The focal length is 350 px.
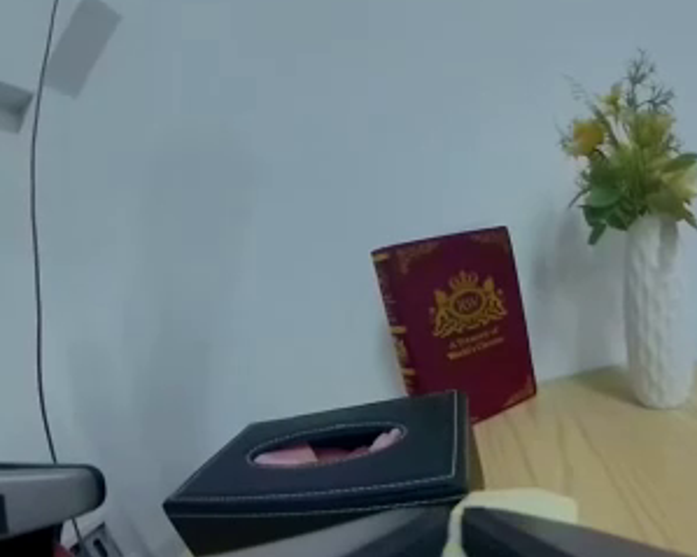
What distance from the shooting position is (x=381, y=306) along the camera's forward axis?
1.610ft

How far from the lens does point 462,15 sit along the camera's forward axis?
0.449 meters

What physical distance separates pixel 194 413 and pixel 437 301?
486 mm

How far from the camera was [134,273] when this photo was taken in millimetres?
631

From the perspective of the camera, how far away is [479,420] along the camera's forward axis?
0.365 metres

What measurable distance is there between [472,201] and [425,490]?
15.19 inches

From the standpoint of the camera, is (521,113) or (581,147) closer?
(581,147)

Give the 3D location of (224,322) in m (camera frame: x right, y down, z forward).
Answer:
(-0.198, 0.066, 0.572)

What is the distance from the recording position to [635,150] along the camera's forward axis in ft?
0.793

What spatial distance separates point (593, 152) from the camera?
0.284 m

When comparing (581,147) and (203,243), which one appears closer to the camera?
(581,147)

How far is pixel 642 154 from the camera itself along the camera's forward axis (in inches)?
9.36

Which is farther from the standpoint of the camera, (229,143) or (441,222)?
(229,143)

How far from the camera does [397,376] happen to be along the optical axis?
0.486 meters

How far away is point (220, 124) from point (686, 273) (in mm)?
662

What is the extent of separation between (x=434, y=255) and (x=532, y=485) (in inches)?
9.74

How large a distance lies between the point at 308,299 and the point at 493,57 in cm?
43.3

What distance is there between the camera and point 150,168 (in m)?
0.617

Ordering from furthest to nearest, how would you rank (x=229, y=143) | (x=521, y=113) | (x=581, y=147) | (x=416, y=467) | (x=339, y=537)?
(x=229, y=143) → (x=521, y=113) → (x=581, y=147) → (x=416, y=467) → (x=339, y=537)

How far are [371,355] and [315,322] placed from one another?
0.095 metres

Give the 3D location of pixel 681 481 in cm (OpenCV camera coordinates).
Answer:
(24.0, 14.8, 15.5)

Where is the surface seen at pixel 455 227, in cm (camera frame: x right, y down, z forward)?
(14.0, -7.1, 45.6)

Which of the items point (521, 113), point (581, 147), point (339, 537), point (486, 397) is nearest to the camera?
point (339, 537)
